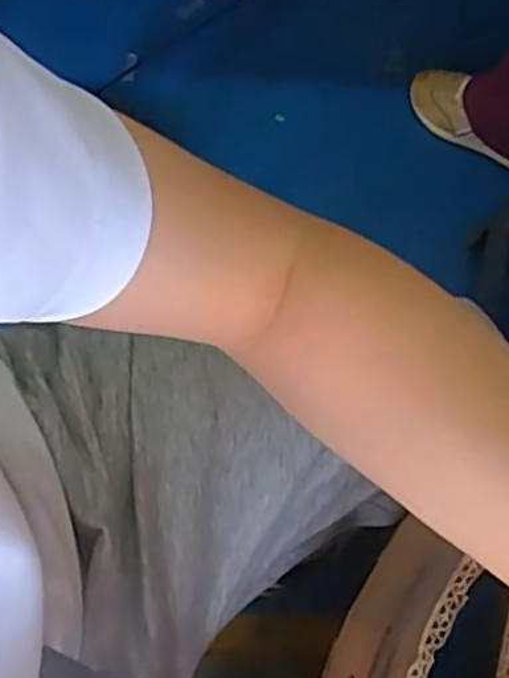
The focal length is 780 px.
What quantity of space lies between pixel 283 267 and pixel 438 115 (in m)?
0.949

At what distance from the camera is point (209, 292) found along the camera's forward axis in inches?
11.31

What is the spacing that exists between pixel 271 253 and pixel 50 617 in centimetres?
22.6

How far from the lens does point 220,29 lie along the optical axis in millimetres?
1239

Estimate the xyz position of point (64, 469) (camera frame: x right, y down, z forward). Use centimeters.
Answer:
(-10.8, 7.4, 44.8)

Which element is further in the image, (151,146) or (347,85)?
(347,85)

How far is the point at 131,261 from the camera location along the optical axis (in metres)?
0.245

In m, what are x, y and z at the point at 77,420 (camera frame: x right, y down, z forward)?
(-0.105, 0.049, 0.469)

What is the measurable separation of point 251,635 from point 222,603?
0.486m

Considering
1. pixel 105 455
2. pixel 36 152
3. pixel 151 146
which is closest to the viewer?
pixel 36 152

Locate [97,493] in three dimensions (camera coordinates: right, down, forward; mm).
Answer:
(-90, 89, 452)

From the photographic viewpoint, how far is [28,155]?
0.213m

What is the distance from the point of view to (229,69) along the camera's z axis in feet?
4.229

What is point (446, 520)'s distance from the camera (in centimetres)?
29.3

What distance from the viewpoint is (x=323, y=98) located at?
1198 mm

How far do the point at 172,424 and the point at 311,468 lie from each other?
11.6 cm

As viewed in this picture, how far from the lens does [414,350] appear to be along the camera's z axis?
29.7 cm

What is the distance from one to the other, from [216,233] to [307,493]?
32.0 centimetres

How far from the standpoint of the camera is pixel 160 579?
489mm

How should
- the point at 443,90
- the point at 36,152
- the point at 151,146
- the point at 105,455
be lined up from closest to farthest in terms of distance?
the point at 36,152 < the point at 151,146 < the point at 105,455 < the point at 443,90

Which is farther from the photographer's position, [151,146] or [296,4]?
[296,4]

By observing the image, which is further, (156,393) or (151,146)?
(156,393)

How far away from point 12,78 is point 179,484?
0.330 m
